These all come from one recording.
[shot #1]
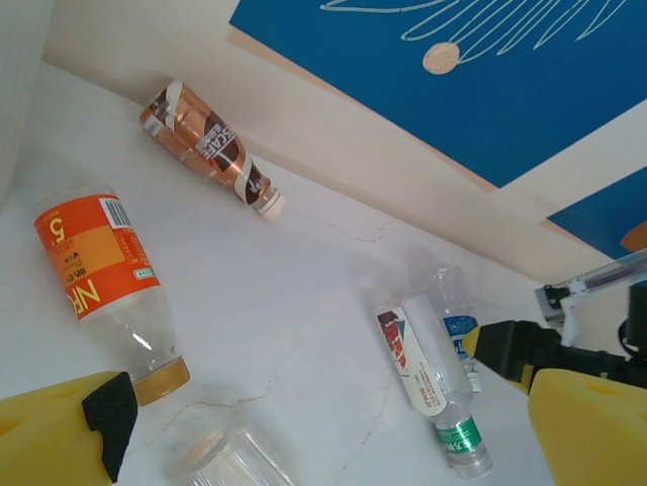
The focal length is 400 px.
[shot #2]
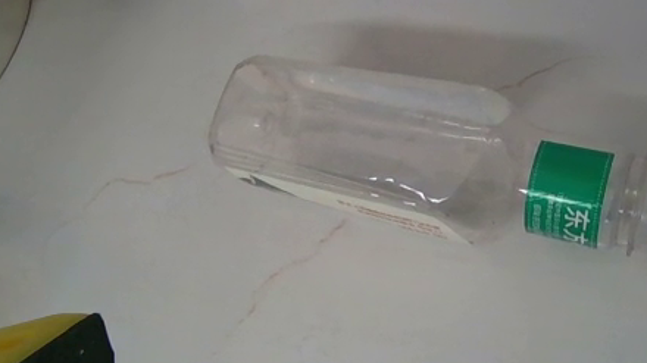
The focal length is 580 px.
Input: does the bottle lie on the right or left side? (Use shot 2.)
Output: Right
